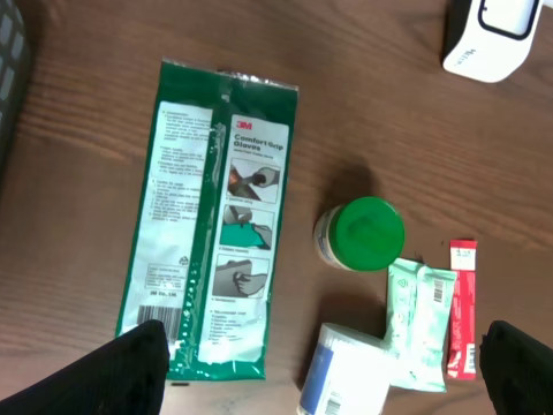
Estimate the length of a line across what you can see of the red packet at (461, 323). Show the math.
True span ≈ 15.6 cm
Endpoints: (461, 378), (462, 240)
Span in the image = √((462 − 461)² + (378 − 240)²) = 138 px
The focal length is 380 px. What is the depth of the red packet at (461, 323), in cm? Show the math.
Distance from the camera = focal length × true span / span in the image = 380 × 15.6 / 138 = 43.0 cm
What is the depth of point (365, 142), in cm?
43.2
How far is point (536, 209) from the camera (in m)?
0.484
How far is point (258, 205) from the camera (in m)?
0.375
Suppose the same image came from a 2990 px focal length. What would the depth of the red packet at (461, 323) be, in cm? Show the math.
Distance from the camera = focal length × true span / span in the image = 2990 × 15.6 / 138 = 338.0 cm
